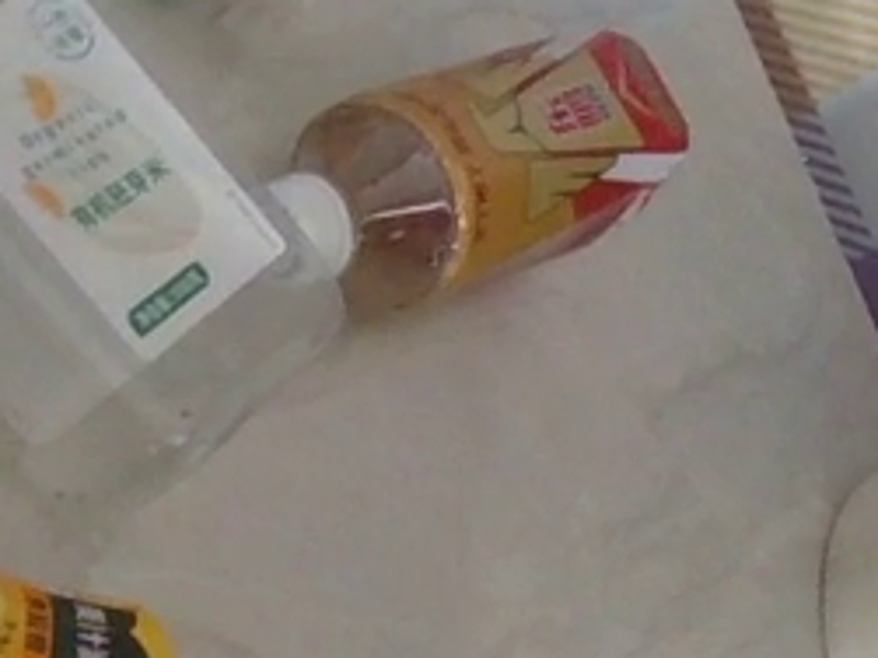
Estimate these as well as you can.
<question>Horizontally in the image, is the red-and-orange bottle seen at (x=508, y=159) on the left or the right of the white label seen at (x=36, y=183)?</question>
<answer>Right</answer>
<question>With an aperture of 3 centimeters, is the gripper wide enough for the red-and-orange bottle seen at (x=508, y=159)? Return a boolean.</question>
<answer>False</answer>
